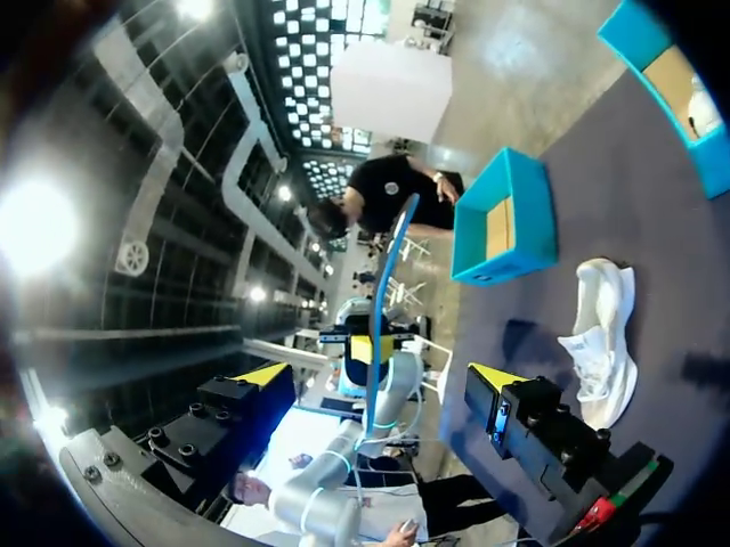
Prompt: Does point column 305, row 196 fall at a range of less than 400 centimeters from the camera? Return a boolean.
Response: false

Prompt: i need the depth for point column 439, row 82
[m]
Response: 3.863

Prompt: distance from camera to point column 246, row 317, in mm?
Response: 6191

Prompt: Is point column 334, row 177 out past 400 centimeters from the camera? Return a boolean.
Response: true

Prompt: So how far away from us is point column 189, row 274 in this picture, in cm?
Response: 392.9

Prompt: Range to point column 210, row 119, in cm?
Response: 311.3

